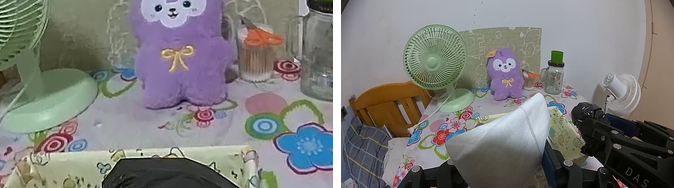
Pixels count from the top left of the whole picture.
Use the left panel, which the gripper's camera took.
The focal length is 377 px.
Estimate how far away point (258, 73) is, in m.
0.55
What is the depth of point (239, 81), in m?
0.56
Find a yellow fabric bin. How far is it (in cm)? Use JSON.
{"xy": [38, 184], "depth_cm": 30.9}
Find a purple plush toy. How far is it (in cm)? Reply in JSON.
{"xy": [181, 37], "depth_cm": 48.5}
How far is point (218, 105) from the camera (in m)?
0.51
